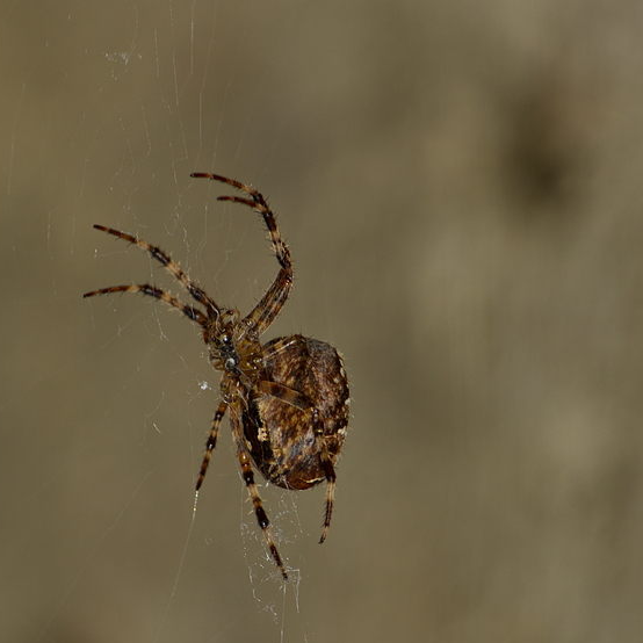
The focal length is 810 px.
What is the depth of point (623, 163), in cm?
8.3
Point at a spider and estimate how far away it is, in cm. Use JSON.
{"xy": [265, 377], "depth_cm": 5.8}
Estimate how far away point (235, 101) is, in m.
0.077
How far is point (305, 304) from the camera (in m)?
0.080
